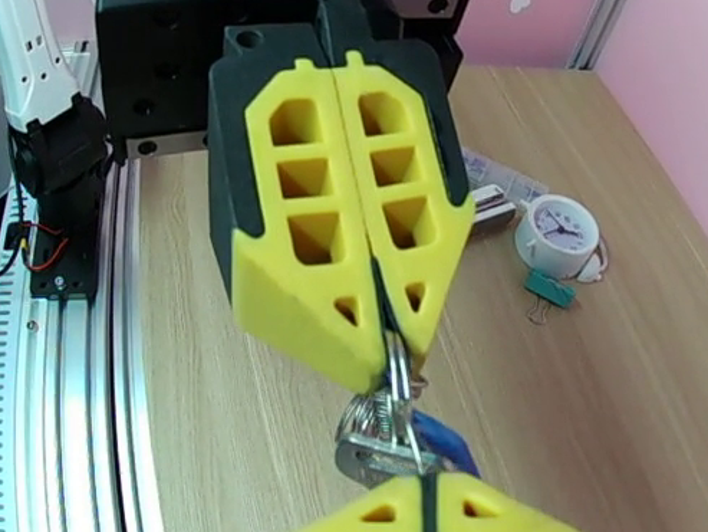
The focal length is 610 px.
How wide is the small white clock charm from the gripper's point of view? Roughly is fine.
0.10 metres
